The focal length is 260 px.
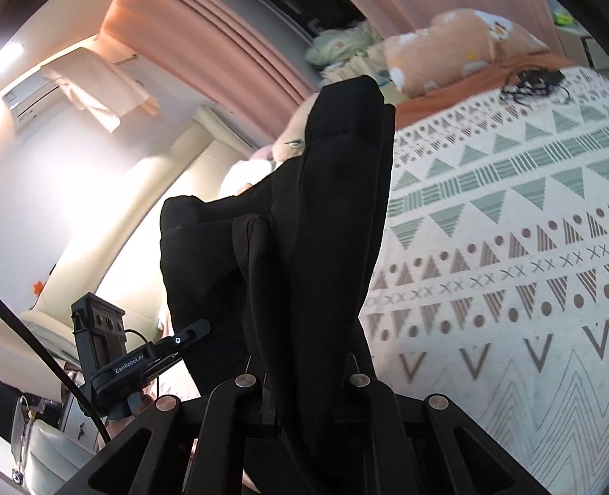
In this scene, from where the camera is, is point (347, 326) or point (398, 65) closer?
point (347, 326)

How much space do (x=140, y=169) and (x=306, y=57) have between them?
1283 millimetres

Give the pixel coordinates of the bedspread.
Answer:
(516, 253)

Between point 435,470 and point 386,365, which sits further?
point 386,365

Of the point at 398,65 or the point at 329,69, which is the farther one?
the point at 329,69

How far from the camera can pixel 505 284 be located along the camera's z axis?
250 millimetres

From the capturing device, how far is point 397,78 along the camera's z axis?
0.782m

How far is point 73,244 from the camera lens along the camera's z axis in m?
0.881

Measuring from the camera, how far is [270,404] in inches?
2.88

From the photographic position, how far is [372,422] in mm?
59

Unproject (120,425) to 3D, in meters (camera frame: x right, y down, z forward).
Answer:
(-0.173, 0.162, 0.160)

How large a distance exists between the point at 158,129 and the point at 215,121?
0.400 meters

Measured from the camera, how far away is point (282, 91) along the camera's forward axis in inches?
52.78

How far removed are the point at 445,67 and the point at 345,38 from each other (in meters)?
0.955

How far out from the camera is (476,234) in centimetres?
32.7

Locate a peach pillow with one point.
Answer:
[453, 45]

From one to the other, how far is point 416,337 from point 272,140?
5.269 ft

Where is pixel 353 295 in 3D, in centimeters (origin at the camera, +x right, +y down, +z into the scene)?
(1.4, 1.4, 7.6)

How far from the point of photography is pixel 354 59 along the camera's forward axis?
1.244 m
